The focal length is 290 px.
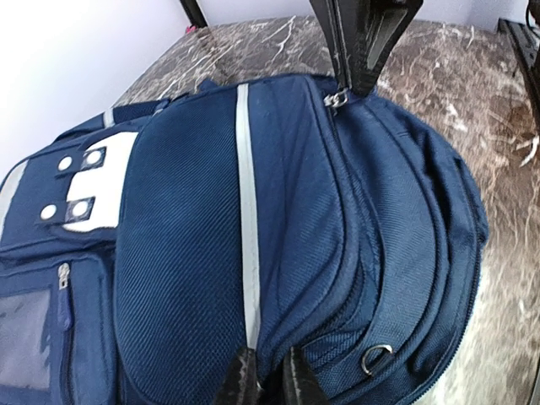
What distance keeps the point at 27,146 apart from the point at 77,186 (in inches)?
13.98

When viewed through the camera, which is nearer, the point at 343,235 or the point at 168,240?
the point at 343,235

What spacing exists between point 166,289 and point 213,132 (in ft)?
0.380

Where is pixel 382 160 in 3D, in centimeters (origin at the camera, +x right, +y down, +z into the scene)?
(6.1, -2.2, 13.7)

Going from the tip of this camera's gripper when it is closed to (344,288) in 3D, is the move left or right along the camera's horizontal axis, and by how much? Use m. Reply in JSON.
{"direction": "right", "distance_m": 0.028}

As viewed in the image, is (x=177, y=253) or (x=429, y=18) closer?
(x=177, y=253)

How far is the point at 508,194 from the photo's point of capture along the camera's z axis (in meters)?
0.196

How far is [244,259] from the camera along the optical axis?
14.3 cm

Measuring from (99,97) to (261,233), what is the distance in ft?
1.866

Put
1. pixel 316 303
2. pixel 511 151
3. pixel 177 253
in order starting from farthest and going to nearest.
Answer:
pixel 511 151 → pixel 177 253 → pixel 316 303

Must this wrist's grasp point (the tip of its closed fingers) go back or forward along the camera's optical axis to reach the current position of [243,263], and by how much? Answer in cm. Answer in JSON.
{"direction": "forward", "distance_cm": 4.9}

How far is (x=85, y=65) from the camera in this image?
1.547 feet

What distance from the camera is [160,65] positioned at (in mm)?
555

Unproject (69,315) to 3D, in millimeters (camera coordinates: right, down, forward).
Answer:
(-125, 73, 149)

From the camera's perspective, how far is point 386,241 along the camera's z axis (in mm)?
117

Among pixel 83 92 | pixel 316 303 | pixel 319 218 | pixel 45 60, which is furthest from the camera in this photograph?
pixel 83 92

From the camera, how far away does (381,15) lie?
0.464 feet

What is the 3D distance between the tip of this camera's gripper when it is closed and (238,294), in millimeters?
45

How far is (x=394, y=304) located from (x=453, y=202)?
6.4 cm

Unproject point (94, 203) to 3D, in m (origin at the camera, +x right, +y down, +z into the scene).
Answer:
(-0.131, 0.000, 0.200)

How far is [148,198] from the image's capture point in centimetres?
17.9

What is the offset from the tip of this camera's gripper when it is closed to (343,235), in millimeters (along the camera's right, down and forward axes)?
(30, -41, 21)

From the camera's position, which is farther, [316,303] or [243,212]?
[243,212]

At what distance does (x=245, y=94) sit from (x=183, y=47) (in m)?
0.474

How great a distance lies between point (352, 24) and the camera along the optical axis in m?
0.126

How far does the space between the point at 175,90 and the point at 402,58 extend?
1.196ft

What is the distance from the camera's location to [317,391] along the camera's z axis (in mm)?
62
